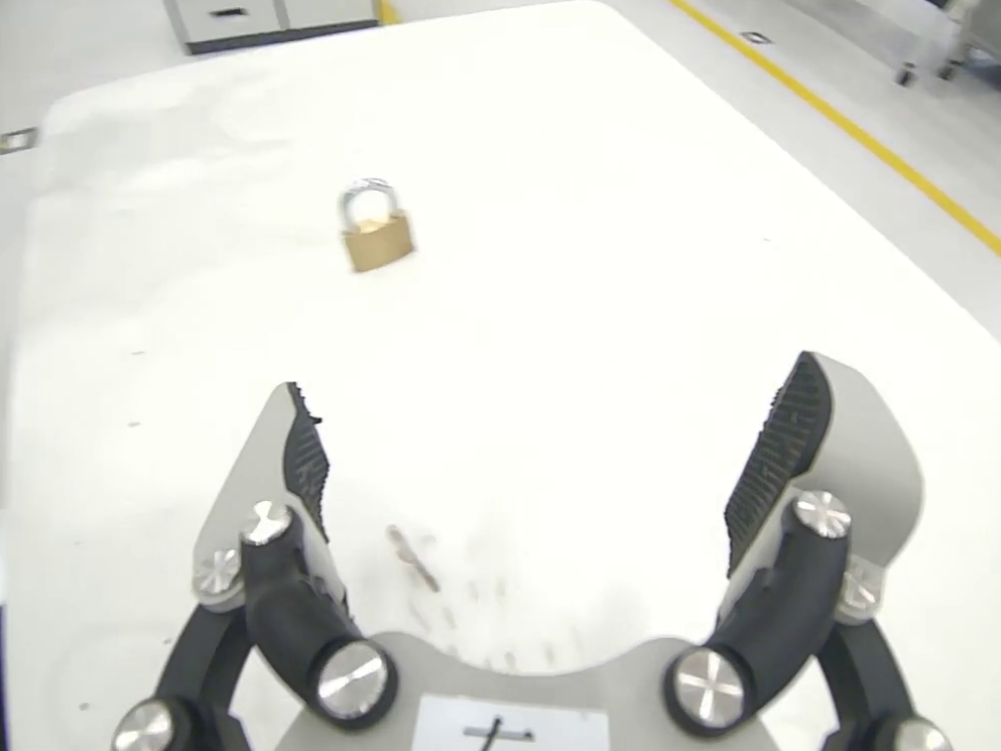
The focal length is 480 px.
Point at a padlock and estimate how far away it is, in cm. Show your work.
Location: (373, 241)
Edges: (343, 232), (403, 212)
Apparent span = sqrt((403 - 343)^2 + (232 - 212)^2) = 63 px
True span: about 4.0 cm
Depth = focal length * true span / apparent span = 480 * 4.0 / 63 = 30.5 cm
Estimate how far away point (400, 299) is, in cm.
31.0
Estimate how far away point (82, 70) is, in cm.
174.0
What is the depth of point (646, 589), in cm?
21.8
